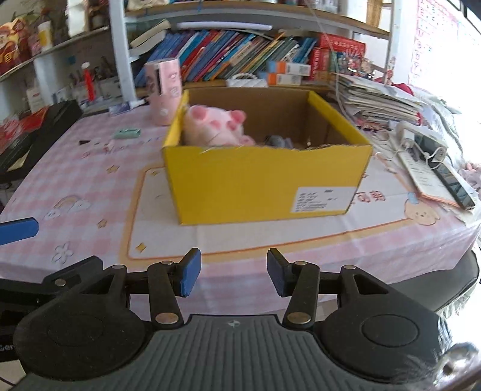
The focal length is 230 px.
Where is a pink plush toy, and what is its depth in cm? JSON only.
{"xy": [207, 127], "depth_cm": 26.9}
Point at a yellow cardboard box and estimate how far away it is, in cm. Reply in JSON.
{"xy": [219, 183], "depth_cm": 24.6}
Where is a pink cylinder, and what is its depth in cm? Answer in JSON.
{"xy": [162, 74], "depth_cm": 43.3}
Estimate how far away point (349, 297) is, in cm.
6.2
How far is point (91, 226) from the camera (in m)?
0.29
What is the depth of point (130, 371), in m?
0.04
